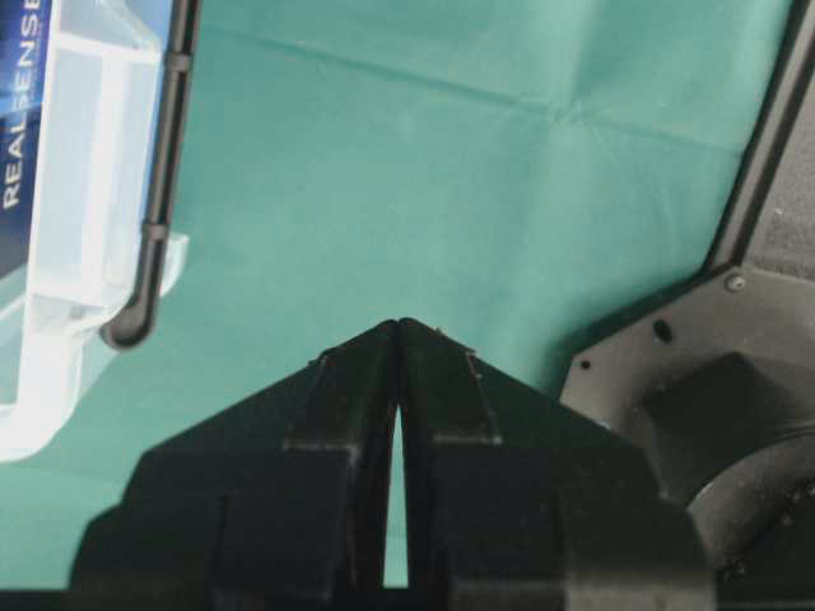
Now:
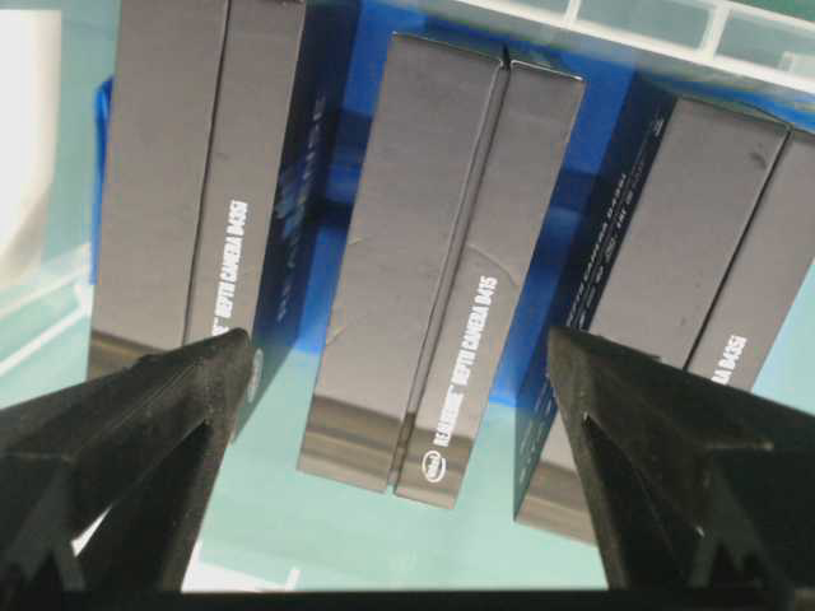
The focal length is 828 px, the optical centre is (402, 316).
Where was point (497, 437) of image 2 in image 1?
out of view
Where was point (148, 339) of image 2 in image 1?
out of view
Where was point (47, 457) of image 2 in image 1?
on the gripper
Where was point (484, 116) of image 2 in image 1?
out of view
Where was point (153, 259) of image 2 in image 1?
out of view
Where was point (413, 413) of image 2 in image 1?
out of view
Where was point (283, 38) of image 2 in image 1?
out of view
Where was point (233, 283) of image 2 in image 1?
out of view
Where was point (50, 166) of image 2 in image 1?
out of view
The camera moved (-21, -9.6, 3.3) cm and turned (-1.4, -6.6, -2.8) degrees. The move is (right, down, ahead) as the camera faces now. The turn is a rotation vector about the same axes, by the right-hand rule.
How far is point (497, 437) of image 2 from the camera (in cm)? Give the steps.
Same point in image 1: out of view, so can't triangulate
Depth ≈ 36.2 cm
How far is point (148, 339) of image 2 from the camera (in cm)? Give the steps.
Same point in image 1: out of view, so can't triangulate
Depth ≈ 26.1 cm
